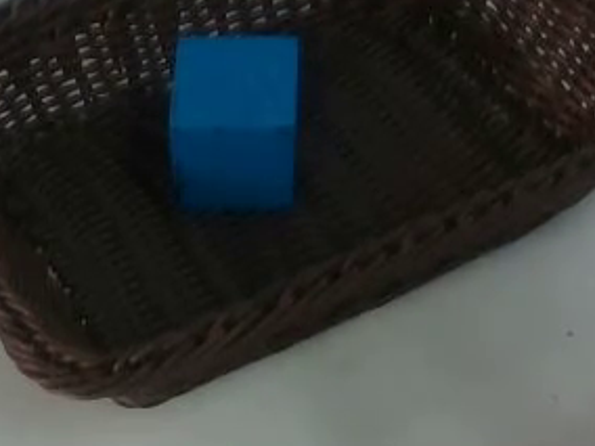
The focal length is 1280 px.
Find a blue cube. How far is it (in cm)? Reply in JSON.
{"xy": [235, 84], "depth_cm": 50.2}
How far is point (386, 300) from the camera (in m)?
0.525
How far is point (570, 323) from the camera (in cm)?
52.1
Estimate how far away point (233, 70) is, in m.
0.506
